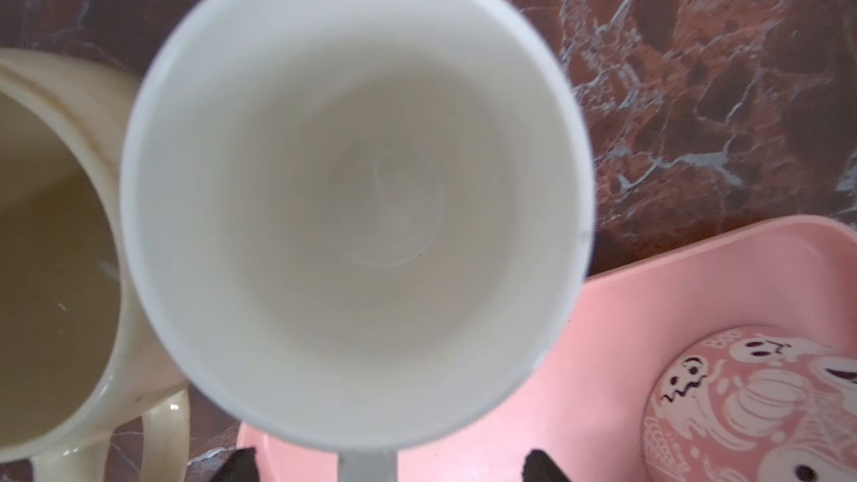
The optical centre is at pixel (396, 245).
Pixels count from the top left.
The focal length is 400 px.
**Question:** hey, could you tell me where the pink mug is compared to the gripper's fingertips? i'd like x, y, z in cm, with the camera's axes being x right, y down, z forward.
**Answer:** (11.8, 0.5, 1.9)

